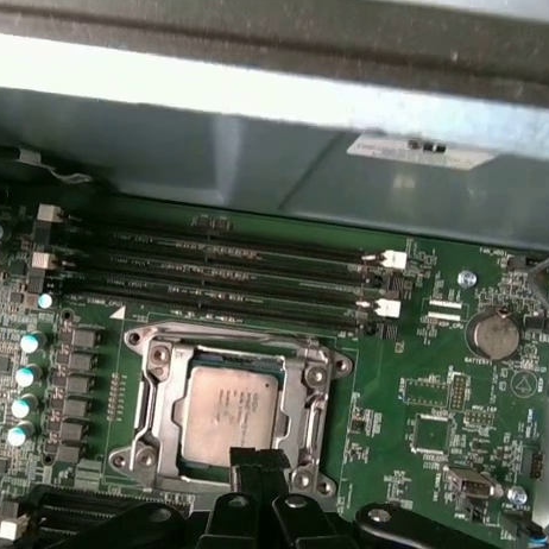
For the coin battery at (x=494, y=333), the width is 2.3 cm.
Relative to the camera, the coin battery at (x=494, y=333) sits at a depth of 20.7 cm.
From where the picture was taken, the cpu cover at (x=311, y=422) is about 20.5 cm away.
